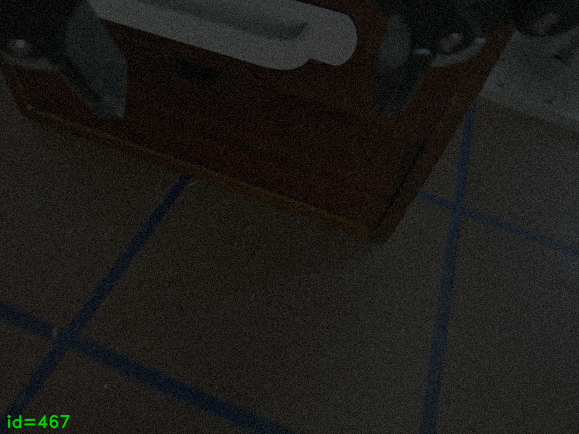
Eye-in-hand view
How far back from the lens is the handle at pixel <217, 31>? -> 0.228 m
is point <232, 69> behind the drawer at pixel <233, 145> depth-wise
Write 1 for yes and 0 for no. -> 0
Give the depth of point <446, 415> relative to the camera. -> 0.281 m
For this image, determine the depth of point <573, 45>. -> 0.497 m
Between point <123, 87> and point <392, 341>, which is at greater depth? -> Point <392, 341>
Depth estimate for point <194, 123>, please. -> 0.324 m
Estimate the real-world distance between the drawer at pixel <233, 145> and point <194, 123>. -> 0.034 m
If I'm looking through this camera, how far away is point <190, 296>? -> 0.304 m
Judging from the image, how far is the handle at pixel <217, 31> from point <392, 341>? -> 0.235 m
